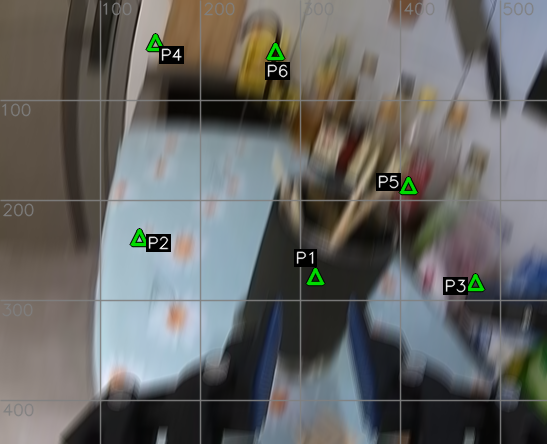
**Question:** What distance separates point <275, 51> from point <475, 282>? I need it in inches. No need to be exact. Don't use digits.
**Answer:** Thirty-six inches.

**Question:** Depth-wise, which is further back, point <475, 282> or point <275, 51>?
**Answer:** Point <275, 51>.

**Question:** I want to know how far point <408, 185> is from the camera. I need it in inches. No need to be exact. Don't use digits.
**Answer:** Twenty-one inches.

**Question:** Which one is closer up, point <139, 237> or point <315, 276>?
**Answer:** Point <315, 276>.

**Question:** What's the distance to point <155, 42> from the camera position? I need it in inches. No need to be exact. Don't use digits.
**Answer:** Thirty-seven inches.

